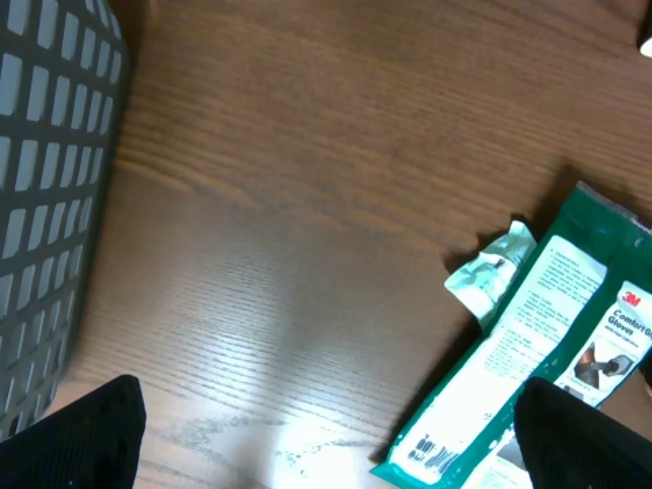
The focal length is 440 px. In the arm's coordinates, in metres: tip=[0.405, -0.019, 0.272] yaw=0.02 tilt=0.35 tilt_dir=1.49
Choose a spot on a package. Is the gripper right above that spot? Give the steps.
Package: pixel (478, 283)
Spot straight below the gripper: (311, 247)
Error right in the picture ≈ 0.136 m
Error up in the picture ≈ -0.025 m
Picture right, in the arm's axes = (cos(yaw), sin(yaw)) = (cos(0.02), sin(0.02)) = (1.000, 0.020)
Picture up, in the arm's axes = (-sin(yaw), cos(yaw)) = (-0.020, 1.000)
Move = error right * picture right + error up * picture up = 0.136 * (1.000, 0.020) + (-0.025) * (-0.020, 1.000) = (0.137, -0.022) m
Target = tip + move = (0.405, -0.019) + (0.137, -0.022) = (0.542, -0.041) m
Length of the move = sqrt(0.137^2 + (-0.022)^2) = 0.139 m
Lined up (within 0.02 m)? 0.139 >= 0.02, so no
